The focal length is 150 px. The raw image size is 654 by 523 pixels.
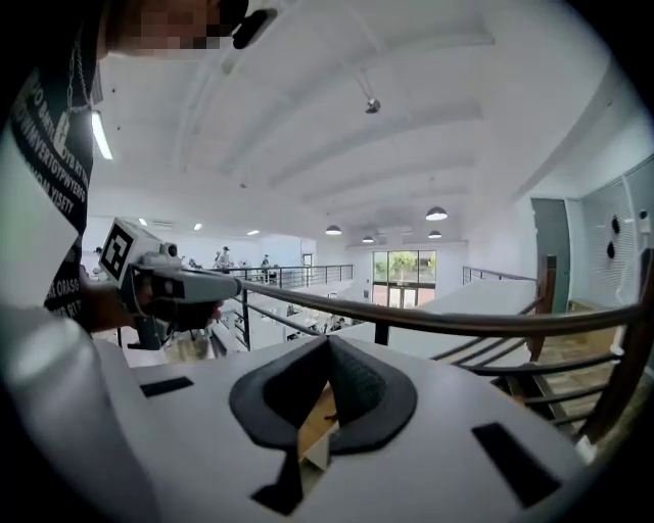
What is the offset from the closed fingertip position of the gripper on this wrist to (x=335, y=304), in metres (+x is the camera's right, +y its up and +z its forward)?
(0.050, -0.176, 0.681)

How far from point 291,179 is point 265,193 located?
141.9 centimetres

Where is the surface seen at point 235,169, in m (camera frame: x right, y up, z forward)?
(-2.574, 2.588, 3.559)

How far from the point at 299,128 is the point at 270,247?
14.330ft

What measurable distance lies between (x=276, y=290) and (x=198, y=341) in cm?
212.7

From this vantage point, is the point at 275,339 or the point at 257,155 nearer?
the point at 275,339

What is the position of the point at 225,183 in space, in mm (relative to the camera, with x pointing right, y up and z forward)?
(-3279, 2506, 4103)

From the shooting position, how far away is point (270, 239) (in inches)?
232.51

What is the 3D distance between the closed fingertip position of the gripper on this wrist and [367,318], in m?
0.63

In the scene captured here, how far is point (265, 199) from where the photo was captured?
5273 mm

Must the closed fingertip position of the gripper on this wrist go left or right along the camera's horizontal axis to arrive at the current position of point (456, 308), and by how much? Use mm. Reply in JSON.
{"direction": "right", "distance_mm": 1606}

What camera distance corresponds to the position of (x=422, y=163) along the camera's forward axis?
328.9 cm

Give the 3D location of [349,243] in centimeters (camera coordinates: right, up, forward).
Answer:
(108.2, 84.4, 728.4)

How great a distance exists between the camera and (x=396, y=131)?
2443 millimetres

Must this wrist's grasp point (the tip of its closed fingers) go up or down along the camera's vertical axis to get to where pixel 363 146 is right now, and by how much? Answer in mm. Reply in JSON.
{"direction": "up", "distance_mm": 2706}

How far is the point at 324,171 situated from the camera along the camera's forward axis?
159.03 inches

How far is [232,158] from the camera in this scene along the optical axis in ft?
10.21

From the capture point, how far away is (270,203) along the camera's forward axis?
5397mm

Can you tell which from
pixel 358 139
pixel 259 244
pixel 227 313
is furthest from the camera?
pixel 259 244

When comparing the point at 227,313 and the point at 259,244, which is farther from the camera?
the point at 259,244

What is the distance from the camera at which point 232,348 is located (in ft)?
4.55

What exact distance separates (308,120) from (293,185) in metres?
2.60

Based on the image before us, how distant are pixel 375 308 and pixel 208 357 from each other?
2313 mm

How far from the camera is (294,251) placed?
6.25m

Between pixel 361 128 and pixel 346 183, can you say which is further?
pixel 346 183

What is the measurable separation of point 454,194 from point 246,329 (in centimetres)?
665.6

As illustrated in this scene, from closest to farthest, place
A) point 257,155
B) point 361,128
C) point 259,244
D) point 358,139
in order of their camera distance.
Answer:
point 361,128, point 358,139, point 257,155, point 259,244
